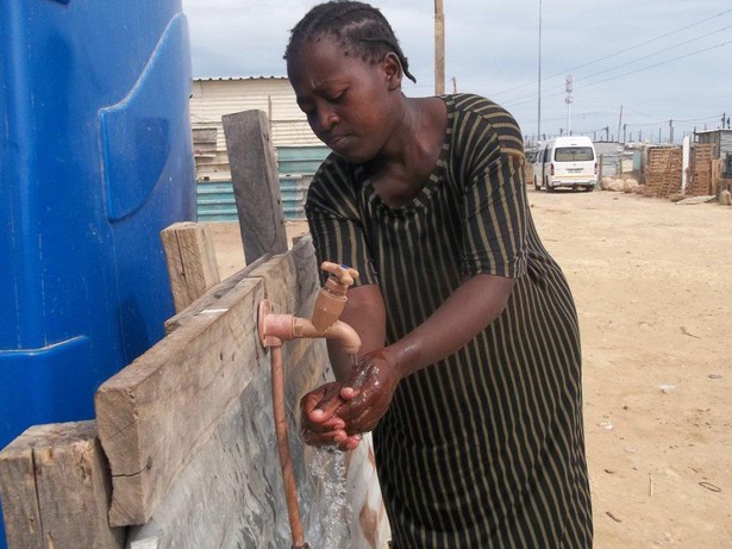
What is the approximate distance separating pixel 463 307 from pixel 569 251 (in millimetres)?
11971

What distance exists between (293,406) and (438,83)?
1395cm

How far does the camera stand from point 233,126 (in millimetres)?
2859

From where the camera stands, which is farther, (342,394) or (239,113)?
(239,113)

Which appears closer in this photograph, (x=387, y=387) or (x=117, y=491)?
(x=117, y=491)

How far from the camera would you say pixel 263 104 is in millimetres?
22279

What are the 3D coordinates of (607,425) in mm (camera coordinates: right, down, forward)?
(1513, 946, 4980)

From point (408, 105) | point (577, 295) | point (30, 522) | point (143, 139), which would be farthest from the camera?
point (577, 295)

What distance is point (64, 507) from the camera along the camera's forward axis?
1035mm

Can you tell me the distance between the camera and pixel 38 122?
161 cm

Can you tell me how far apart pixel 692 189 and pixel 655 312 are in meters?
20.8

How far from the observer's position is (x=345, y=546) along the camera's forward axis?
2.39 metres

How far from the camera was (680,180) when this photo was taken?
92.9 ft

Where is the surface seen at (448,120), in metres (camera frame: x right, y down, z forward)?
(0.18, -0.33, 1.73)

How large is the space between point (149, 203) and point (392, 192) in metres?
0.79

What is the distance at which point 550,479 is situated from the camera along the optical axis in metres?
1.87

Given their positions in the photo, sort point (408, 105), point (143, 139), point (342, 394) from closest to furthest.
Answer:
point (342, 394) < point (408, 105) < point (143, 139)

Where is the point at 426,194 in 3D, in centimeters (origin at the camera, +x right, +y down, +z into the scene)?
(13, -17, 171)

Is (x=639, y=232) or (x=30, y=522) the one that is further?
(x=639, y=232)

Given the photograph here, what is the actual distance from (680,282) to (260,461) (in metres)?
8.98

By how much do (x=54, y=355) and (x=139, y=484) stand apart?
2.18 ft

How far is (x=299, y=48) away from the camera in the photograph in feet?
5.02

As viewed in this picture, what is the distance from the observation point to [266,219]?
2.87 meters
